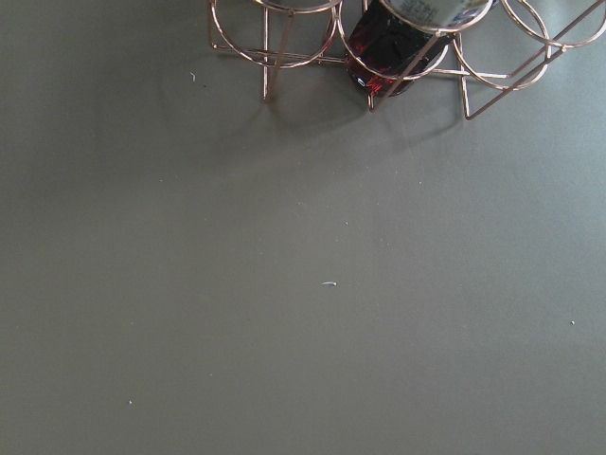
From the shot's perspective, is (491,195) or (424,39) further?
(491,195)

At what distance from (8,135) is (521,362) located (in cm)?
42.8

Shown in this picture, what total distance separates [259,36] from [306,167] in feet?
0.381

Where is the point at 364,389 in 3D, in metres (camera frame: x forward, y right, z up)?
(0.330, 0.045, -0.119)

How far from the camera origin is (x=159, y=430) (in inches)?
11.72

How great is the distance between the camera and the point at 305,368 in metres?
0.324

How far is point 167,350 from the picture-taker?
30.7 centimetres

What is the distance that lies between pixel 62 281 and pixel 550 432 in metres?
0.391

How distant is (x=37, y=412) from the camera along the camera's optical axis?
11.20 inches

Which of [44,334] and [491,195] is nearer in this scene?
[44,334]

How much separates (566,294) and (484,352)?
0.096 m

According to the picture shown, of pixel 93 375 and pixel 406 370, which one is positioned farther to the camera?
pixel 406 370

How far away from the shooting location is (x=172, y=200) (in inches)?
12.82

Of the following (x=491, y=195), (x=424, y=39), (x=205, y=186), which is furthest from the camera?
(x=491, y=195)

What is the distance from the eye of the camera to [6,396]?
0.927ft

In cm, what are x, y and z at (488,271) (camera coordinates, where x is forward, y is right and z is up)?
(36.9, 15.5, -3.5)

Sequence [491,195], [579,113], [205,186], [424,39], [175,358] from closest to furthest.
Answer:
[424,39]
[175,358]
[205,186]
[491,195]
[579,113]

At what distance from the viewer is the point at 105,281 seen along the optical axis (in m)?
0.307

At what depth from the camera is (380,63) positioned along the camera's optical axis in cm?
32.0

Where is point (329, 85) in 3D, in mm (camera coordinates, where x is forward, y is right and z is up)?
(368, 22, 121)

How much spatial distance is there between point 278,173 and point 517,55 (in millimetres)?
261

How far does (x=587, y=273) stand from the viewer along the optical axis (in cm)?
38.9

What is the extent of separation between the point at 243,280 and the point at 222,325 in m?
0.036
